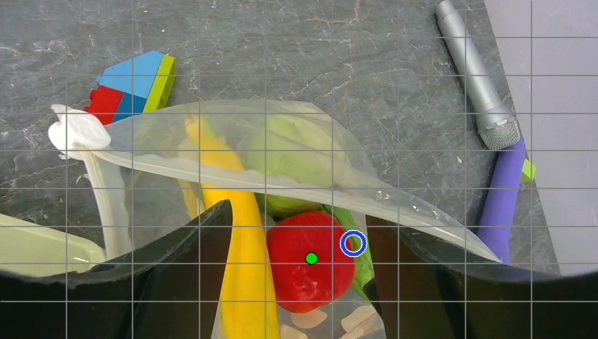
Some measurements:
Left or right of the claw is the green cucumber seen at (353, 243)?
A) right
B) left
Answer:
A
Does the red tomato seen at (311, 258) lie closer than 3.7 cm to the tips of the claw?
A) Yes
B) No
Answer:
B
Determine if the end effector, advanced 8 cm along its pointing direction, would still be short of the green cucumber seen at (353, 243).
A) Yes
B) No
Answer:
B
